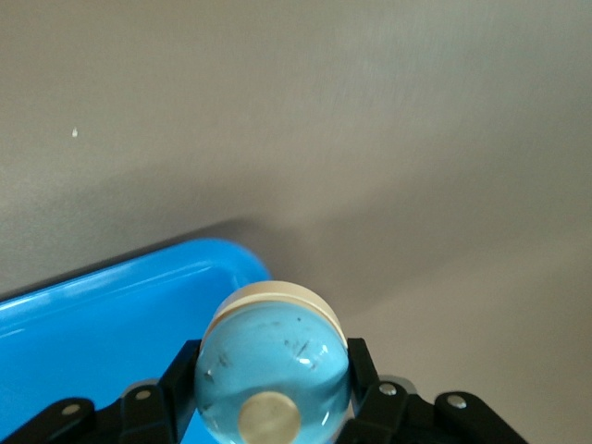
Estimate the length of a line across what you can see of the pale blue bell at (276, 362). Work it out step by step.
True span ≈ 5.4 cm
Opposite edges: (196, 362), (349, 362)
Span in the image = 349 - 196 = 153 px
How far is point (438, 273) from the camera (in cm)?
24.3
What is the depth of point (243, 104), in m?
0.208
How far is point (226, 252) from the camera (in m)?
0.195
